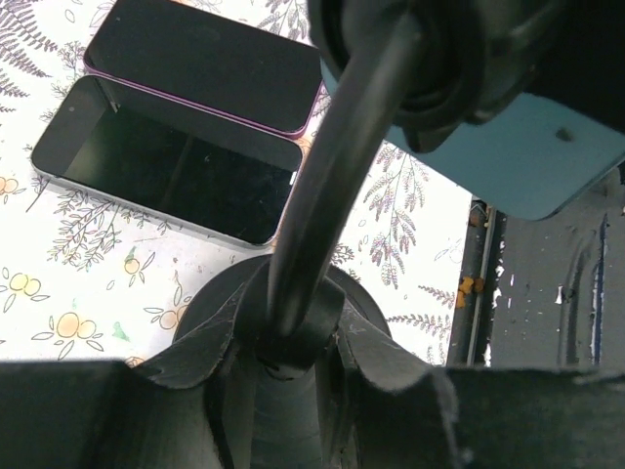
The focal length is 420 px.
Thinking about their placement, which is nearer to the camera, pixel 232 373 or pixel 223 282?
pixel 232 373

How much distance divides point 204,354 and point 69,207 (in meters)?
0.195

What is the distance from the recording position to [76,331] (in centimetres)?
21.0

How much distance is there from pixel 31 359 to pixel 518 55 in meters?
0.239

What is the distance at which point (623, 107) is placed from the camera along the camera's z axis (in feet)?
0.213

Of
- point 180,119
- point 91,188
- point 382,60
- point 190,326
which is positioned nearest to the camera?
point 382,60

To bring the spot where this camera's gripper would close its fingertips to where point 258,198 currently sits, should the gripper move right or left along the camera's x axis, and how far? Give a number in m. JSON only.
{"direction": "left", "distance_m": 0.024}

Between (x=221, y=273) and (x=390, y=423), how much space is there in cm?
17.9

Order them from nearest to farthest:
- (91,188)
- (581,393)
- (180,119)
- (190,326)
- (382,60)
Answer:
(581,393) → (382,60) → (190,326) → (91,188) → (180,119)

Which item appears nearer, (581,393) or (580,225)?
(581,393)

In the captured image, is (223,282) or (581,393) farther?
(223,282)

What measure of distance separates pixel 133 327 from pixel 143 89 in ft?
0.473

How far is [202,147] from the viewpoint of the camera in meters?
0.246

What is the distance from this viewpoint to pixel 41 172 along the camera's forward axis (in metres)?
0.228

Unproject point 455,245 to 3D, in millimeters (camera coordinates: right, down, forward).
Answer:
(84, 7, 251)

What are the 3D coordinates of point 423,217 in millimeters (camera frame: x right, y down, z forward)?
(66, -10, 255)

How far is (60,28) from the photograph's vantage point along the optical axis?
0.273 metres

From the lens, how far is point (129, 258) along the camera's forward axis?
22.6 cm

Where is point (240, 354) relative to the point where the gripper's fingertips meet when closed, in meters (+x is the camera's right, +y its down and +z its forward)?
(-0.008, 0.005, -0.059)

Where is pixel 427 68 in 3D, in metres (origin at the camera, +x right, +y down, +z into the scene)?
(0.018, -0.026, 0.067)

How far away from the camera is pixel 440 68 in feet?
0.217

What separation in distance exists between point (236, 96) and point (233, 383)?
0.216m

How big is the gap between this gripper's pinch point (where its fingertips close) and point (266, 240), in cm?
8.7

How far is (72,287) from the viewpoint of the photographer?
0.217 metres

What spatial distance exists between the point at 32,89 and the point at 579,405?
31.4cm

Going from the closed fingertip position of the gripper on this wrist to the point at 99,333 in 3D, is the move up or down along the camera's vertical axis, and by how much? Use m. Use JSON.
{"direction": "down", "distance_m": 0.031}

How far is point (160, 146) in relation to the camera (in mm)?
243
